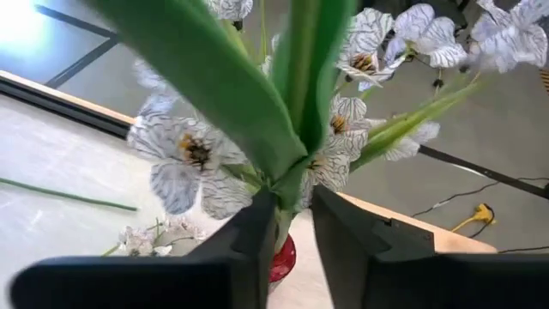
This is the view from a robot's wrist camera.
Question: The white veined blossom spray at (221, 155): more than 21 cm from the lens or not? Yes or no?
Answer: No.

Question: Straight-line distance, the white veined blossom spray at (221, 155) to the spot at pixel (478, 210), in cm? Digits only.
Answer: 174.6

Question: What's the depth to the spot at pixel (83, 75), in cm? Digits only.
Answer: 161.0

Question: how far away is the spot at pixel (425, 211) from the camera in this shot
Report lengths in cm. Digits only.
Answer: 141.8

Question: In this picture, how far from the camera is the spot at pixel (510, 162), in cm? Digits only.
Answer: 171.8

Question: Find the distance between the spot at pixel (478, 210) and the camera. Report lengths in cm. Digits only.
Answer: 144.5

